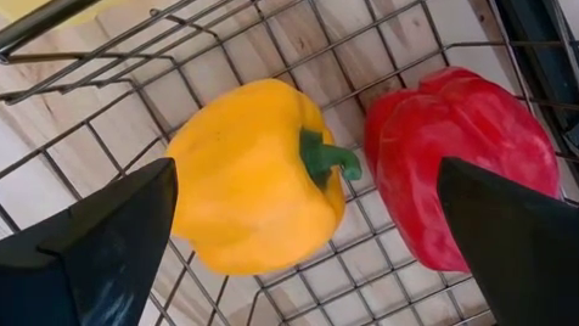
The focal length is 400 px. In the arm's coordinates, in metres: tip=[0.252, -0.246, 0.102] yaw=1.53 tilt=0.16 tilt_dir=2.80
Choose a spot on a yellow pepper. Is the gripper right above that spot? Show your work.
Yellow pepper: at (257, 156)
Going straight down, the gripper lands at: (297, 142)
Gap right in the picture ≈ -0.014 m
Gap up in the picture ≈ -0.004 m
Picture right, in the arm's axes = (cos(yaw), sin(yaw)) = (cos(1.53), sin(1.53)) = (0.041, 0.999)
Picture up, in the arm's axes = (-sin(yaw), cos(yaw)) = (-0.999, 0.041)
Move = gap right · picture right + gap up · picture up = -0.014 · (0.041, 0.999) + (-0.004) · (-0.999, 0.041) = (0.003, -0.014) m
Target = tip + move = (0.252, -0.246) + (0.003, -0.014) = (0.255, -0.260) m
Length of the move = √(0.003² + (-0.014)²) = 0.014 m
Lined up (within 0.02 m)? 0.014 < 0.02, so yes
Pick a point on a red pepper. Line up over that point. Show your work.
Red pepper: at (459, 118)
Going straight down, the gripper lands at: (297, 142)
Gap right in the picture ≈ 0.064 m
Gap up in the picture ≈ 0.007 m
Picture right, in the arm's axes = (cos(yaw), sin(yaw)) = (cos(1.53), sin(1.53)) = (0.041, 0.999)
Picture up, in the arm's axes = (-sin(yaw), cos(yaw)) = (-0.999, 0.041)
Move = gap right · picture right + gap up · picture up = 0.064 · (0.041, 0.999) + 0.007 · (-0.999, 0.041) = (-0.004, 0.064) m
Target = tip + move = (0.252, -0.246) + (-0.004, 0.064) = (0.248, -0.182) m
Length of the move = √((-0.004)² + 0.064²) = 0.064 m
Lined up to begin with (within 0.02 m)? 0.064 ≥ 0.02, so no
